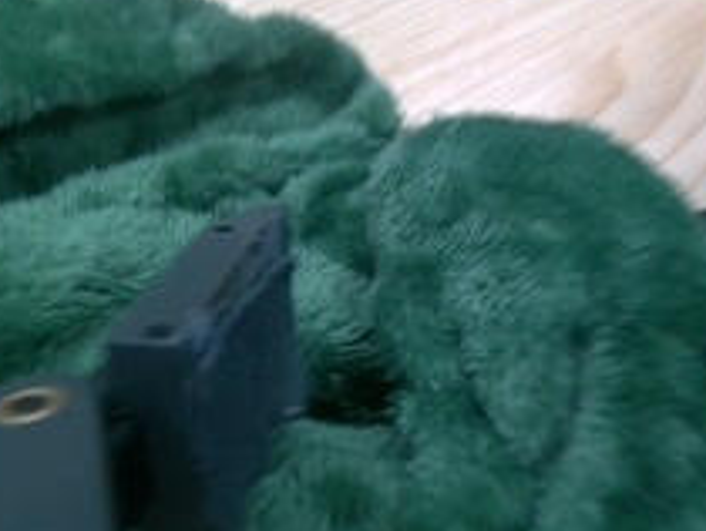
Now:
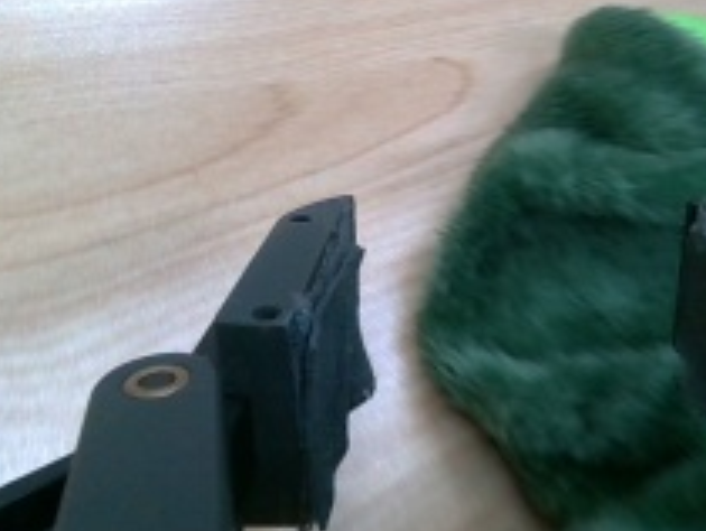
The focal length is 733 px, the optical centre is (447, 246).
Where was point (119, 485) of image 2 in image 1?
on the gripper
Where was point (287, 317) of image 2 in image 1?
on the gripper
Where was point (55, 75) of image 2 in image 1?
out of view
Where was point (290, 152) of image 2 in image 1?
out of view
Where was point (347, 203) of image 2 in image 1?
on the gripper
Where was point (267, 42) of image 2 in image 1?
out of view
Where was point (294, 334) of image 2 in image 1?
on the gripper
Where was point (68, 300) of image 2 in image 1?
out of view
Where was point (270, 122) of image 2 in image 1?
out of view
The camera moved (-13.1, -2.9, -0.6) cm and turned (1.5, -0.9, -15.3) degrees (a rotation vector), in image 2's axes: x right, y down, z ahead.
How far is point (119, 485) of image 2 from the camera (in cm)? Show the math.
In image 1: it moves with the camera, so can't triangulate
Depth: about 5.4 cm
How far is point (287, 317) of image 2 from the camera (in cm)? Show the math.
In image 1: it moves with the camera, so can't triangulate
Depth: about 7.0 cm
